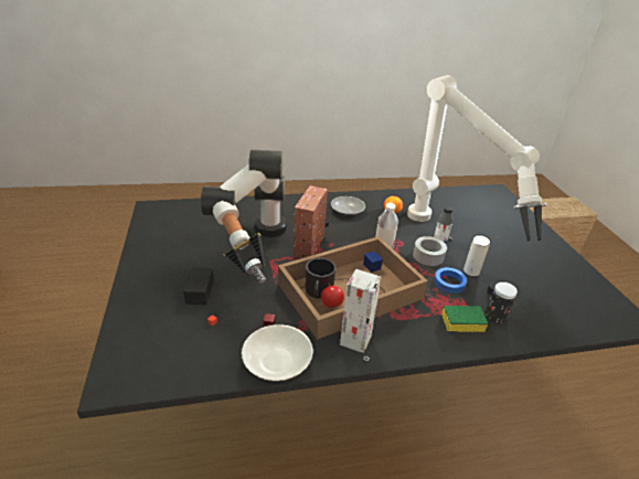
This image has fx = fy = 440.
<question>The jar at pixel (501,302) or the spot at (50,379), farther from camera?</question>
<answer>My answer is the spot at (50,379).</answer>
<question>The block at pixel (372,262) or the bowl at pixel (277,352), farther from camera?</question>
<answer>My answer is the block.</answer>
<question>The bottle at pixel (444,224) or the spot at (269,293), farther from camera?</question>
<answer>My answer is the bottle at pixel (444,224).</answer>
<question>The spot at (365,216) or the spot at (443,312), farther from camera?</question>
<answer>My answer is the spot at (365,216).</answer>
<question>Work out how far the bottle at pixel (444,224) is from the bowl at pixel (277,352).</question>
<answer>About 78 centimetres.</answer>
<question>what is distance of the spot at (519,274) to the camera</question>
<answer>Looks like 150 centimetres.</answer>
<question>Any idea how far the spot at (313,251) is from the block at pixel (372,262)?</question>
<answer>Approximately 21 centimetres.</answer>
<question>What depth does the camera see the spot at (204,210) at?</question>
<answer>Maybe 135 centimetres.</answer>
